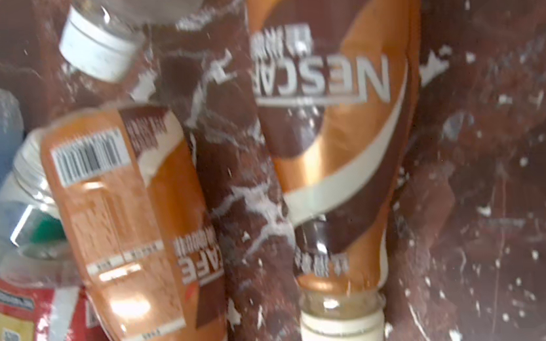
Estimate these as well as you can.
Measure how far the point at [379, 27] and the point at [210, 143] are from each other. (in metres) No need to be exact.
Just about 0.12 metres.
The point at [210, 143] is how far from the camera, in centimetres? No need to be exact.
About 23 centimetres from the camera.
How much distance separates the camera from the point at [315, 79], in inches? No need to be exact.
Looks like 5 inches.
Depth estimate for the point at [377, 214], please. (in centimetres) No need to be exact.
Maybe 15 centimetres.
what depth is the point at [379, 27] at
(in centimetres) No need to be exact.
Close to 13 centimetres.
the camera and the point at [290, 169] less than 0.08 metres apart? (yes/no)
no
